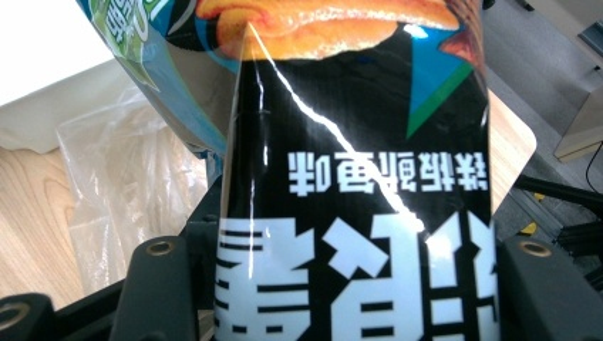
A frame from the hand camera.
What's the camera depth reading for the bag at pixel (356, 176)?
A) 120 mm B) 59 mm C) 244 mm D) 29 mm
B) 59 mm
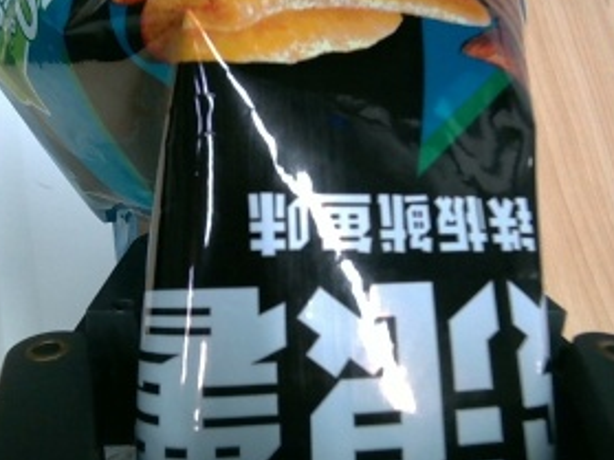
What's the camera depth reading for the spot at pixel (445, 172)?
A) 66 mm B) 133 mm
A) 66 mm
